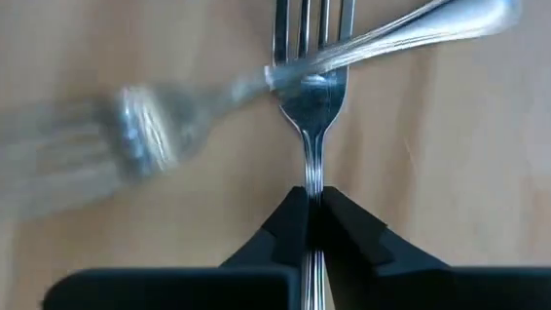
how far away is the fork at (312,91) from the camera in this shot
11.1 cm
how far away is the point at (271,202) from the camera in this shot
10.9 cm
how far away is the point at (230,58) from the camera in this shot
11.2 cm
how far away is the point at (5,43) from the camera in this shot
11.0 cm
how far away is the point at (380,20) from the camera in this shot
11.3 cm
how far away is the point at (438,14) from the camera in this shot
11.2 cm
